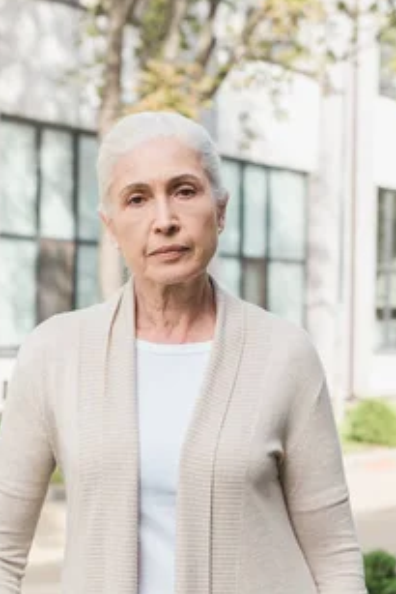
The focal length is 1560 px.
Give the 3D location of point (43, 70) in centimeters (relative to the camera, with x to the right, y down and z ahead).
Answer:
(-228, -333, 2313)

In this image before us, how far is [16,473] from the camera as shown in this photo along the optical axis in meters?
2.56

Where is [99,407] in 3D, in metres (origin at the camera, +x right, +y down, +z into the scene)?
(-0.16, 0.17, 2.48)

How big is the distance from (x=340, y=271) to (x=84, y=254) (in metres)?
6.39

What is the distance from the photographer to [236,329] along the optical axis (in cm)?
255

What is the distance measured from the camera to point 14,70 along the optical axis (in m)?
22.6

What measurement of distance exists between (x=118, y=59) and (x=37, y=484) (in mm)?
15029

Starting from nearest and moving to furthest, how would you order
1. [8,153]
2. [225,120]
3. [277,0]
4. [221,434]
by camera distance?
[221,434]
[277,0]
[8,153]
[225,120]

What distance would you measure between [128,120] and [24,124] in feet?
67.8

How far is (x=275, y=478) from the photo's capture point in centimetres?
251

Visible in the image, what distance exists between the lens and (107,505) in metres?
2.45

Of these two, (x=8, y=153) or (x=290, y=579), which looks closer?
(x=290, y=579)

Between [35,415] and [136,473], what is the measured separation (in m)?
0.21

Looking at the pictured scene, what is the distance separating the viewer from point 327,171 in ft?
102

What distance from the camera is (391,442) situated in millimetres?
23969

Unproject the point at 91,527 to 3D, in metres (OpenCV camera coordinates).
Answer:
(-0.17, 0.36, 2.47)

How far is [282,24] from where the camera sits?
16.8 m

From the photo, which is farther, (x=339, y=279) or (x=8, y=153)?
(x=339, y=279)

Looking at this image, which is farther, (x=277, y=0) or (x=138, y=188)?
(x=277, y=0)

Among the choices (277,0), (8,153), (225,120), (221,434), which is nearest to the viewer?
(221,434)

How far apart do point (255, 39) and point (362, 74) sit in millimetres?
13749

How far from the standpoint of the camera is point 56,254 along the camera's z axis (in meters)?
23.6

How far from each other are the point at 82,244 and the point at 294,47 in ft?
23.8
